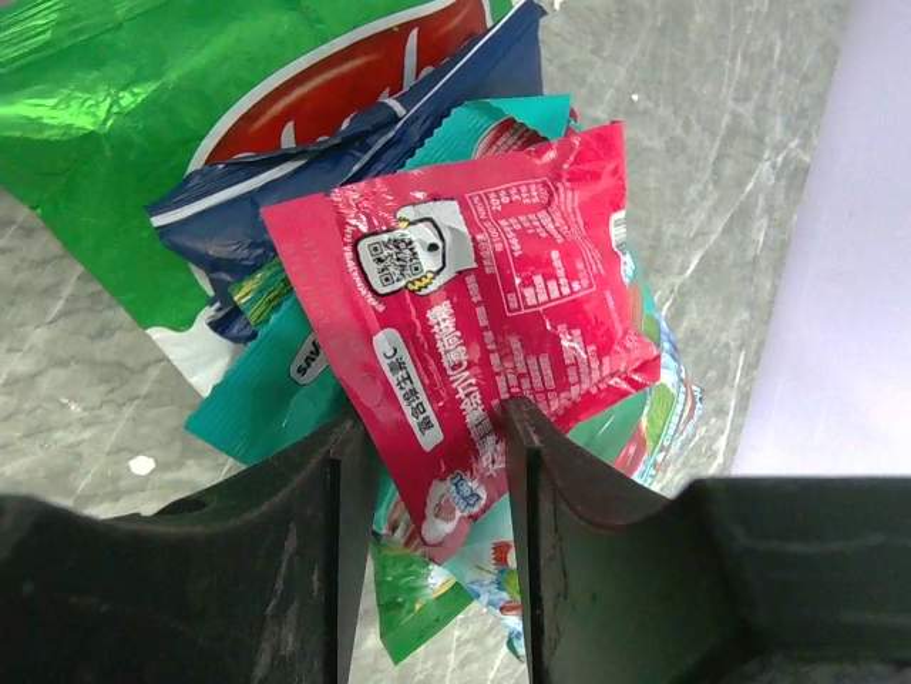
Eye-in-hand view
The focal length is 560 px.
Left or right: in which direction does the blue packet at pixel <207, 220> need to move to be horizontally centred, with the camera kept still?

right

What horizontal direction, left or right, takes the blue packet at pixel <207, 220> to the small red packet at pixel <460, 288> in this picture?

right

